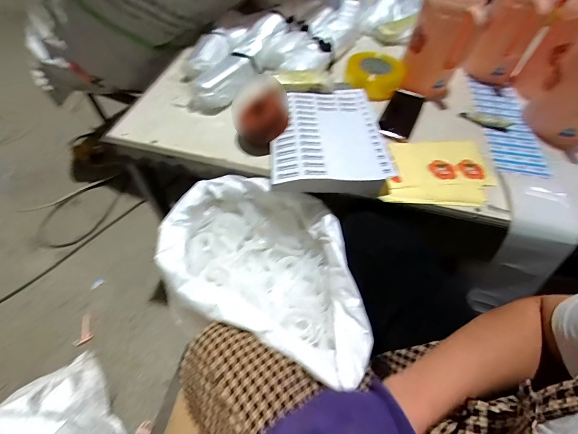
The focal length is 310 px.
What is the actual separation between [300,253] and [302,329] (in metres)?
0.15

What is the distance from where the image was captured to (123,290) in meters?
1.04

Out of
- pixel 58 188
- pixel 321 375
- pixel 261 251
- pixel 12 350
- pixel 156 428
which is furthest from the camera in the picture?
pixel 58 188

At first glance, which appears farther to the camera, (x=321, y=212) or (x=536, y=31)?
(x=536, y=31)

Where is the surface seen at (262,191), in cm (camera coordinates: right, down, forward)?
(-5.4, -5.2, 62.0)

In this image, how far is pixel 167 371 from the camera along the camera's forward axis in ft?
3.04

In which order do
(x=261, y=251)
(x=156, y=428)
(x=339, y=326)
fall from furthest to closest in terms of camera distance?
(x=156, y=428)
(x=261, y=251)
(x=339, y=326)

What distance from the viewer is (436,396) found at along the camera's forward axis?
31.4 cm

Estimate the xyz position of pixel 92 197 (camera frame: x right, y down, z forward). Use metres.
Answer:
(-0.822, -0.081, 1.289)

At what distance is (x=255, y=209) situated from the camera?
63.6 cm

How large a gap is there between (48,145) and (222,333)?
1.47 metres

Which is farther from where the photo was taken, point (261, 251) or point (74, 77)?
point (74, 77)

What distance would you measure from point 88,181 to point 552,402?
5.065 feet

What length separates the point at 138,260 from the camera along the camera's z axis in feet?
3.53

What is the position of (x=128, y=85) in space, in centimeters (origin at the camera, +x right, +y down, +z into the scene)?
(-52.8, -43.4, 101.6)

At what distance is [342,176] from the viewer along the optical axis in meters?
0.53

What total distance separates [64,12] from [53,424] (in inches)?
40.56

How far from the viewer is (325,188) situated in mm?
557

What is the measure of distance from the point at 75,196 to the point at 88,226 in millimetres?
154

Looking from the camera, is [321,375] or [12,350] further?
[12,350]

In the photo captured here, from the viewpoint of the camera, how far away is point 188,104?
2.273 feet

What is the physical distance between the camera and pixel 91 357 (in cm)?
89.8

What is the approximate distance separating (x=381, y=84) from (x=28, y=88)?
5.445 ft
